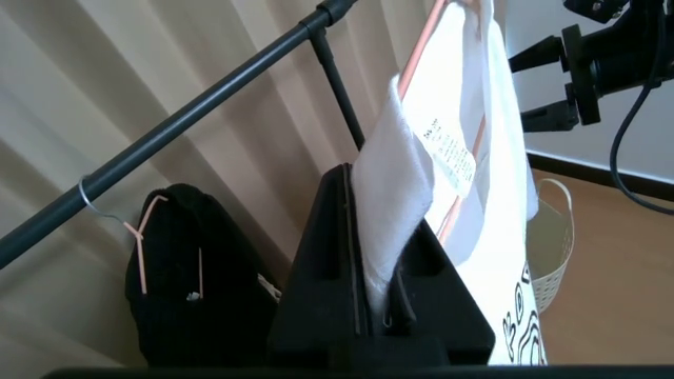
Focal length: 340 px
Measured from the camera, the point at (603,54) is 306 mm away.
Measured point to point, the point at (611,67) and the point at (645,293) are 1151 mm apart.
Seen from the camera, the point at (650,321) lies at a depth of 1022 mm.
Of the point at (580,197) and the point at (395,62), the one farther from the camera is the point at (580,197).
Of the point at (611,67) and the point at (645,293), the one in front from the camera's view is the point at (611,67).
The camera depth at the point at (579,335) is 1066 mm.
A string stretched from the point at (580,197) to the point at (579,335) would measure 438 mm.
The point at (603,54) lies at a distance from the point at (650,321) of about 1136 mm.
